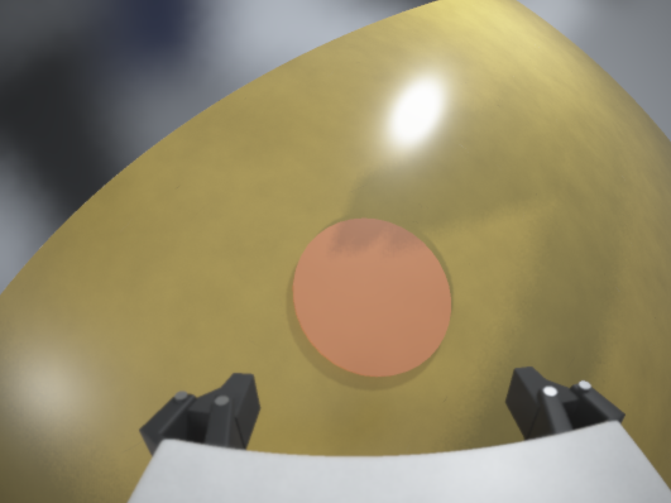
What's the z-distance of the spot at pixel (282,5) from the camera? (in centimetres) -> It's 184.1 cm away.
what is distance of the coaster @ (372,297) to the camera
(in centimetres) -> 20.8 cm from the camera.
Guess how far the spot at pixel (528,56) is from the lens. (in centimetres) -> Roughly 45.4 cm.
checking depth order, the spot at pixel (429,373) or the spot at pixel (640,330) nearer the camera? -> The spot at pixel (429,373).
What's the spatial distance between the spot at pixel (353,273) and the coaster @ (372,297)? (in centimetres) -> About 1.9 cm apart.
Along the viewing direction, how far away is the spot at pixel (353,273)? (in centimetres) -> Around 21.2 cm.
